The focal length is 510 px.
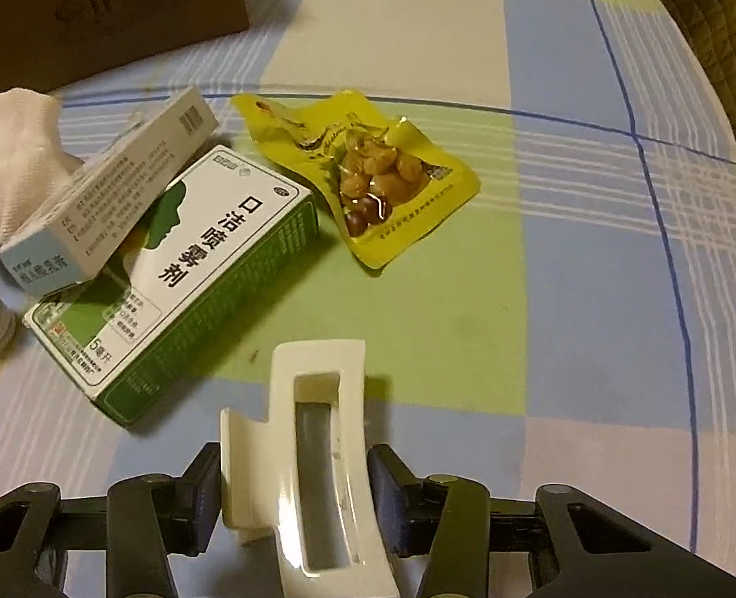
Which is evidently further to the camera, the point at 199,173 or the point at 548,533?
the point at 199,173

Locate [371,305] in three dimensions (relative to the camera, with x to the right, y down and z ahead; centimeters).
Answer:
(0.2, 0.3, 21.1)

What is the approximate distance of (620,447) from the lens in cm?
17.6

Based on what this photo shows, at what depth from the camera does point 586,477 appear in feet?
0.561

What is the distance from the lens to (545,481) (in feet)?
0.562

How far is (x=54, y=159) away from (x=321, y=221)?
0.417ft

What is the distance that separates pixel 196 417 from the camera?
0.606ft

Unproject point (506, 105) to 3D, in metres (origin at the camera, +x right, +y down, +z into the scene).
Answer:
(0.081, -0.110, 0.277)

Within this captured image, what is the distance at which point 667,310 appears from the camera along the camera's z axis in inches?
8.18

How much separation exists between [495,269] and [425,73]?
0.469 ft

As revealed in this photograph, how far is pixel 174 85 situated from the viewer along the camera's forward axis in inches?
11.60

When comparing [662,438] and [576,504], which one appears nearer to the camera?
[576,504]

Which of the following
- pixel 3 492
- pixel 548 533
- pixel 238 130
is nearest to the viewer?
pixel 548 533

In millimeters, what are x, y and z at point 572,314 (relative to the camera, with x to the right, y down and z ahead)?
(86, 5, 207)

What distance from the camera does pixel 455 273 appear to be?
0.218m

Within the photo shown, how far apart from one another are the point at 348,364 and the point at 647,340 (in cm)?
13.5

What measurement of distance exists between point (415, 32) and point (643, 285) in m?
0.217

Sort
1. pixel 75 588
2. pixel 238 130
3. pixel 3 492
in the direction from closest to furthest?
pixel 75 588
pixel 3 492
pixel 238 130

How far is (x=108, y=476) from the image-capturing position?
0.561 ft

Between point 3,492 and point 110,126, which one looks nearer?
point 3,492

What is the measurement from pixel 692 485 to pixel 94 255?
0.242 meters

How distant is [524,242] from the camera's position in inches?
8.93

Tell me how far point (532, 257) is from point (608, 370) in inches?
2.34
